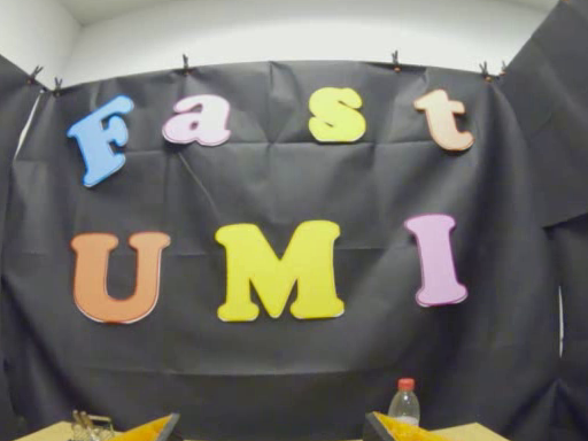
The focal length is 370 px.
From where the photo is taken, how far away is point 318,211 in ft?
3.615

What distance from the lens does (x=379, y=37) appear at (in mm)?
1385

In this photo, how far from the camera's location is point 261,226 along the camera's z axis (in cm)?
107.8

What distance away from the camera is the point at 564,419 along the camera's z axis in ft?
2.441

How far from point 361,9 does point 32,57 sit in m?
1.581

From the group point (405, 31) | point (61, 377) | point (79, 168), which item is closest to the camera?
point (61, 377)

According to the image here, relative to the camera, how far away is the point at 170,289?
1000 millimetres

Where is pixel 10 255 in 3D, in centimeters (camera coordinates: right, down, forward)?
(-89.2, 10.0, 91.0)

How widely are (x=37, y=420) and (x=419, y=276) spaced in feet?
4.284

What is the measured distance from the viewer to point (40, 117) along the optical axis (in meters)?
1.113

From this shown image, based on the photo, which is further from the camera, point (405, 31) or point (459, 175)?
point (405, 31)

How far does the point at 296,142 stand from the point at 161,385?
0.939 meters

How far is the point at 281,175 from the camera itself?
113.4cm

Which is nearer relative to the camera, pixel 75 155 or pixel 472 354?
pixel 472 354

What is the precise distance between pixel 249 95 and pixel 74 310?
989 millimetres

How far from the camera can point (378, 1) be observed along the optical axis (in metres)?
1.494

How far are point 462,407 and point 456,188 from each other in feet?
2.604

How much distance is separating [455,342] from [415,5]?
1753 millimetres

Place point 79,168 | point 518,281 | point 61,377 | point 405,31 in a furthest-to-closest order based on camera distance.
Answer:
point 405,31, point 79,168, point 518,281, point 61,377

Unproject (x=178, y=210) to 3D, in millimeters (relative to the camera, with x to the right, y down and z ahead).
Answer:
(-348, -39, 1086)

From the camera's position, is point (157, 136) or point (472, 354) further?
point (157, 136)

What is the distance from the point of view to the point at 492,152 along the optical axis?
115.4 centimetres

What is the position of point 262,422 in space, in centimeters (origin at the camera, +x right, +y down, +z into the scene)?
(-8.4, 62.7, 86.6)
